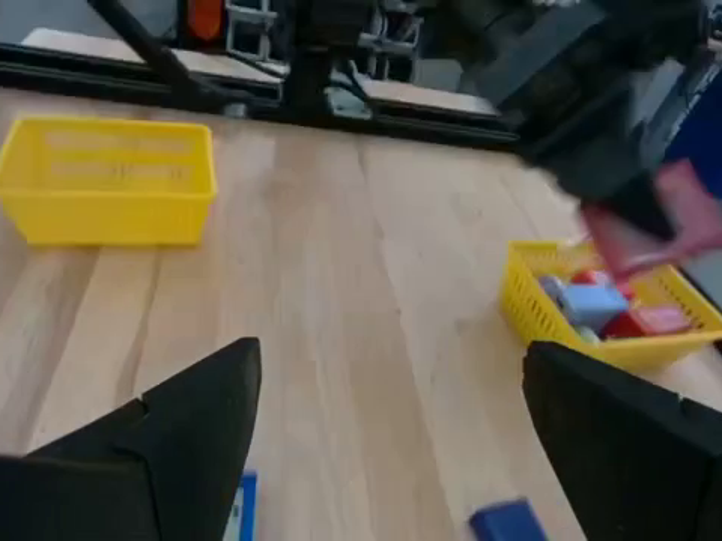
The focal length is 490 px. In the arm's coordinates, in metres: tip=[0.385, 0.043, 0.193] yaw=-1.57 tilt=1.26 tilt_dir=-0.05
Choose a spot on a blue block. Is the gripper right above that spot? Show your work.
Blue block: at (506, 520)
Spot straight below the gripper: below the image
Offset right in the image ≈ 0.108 m
Offset up in the image ≈ 0.048 m
Image right, in the arm's axes = (cos(yaw), sin(yaw)) = (cos(-1.57), sin(-1.57)) = (0.001, -1.000)
Image up, in the arm's axes = (-sin(yaw), cos(yaw)) = (1.000, 0.001)
Move = offset right × image right + offset up × image up = 0.108 × (0.001, -1.000) + 0.048 × (1.000, 0.001) = (0.048, -0.108) m
Goal = tip + move = (0.385, 0.043) + (0.048, -0.108) = (0.433, -0.065) m
Distance to move = √(0.048² + (-0.108)²) = 0.118 m
Lined up (within 0.02 m)? 0.118 ≥ 0.02, so no
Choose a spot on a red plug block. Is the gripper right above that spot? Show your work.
Red plug block: at (643, 322)
Spot straight below the gripper: below the image
Offset right in the image ≈ 0.243 m
Offset up in the image ≈ 0.191 m
Image right, in the arm's axes = (cos(yaw), sin(yaw)) = (cos(-1.57), sin(-1.57)) = (0.001, -1.000)
Image up, in the arm's axes = (-sin(yaw), cos(yaw)) = (1.000, 0.001)
Move = offset right × image right + offset up × image up = 0.243 × (0.001, -1.000) + 0.191 × (1.000, 0.001) = (0.191, -0.243) m
Goal = tip + move = (0.385, 0.043) + (0.191, -0.243) = (0.576, -0.200) m
Distance to move = √(0.191² + (-0.243)²) = 0.309 m
Lined up (within 0.02 m)? 0.309 ≥ 0.02, so no
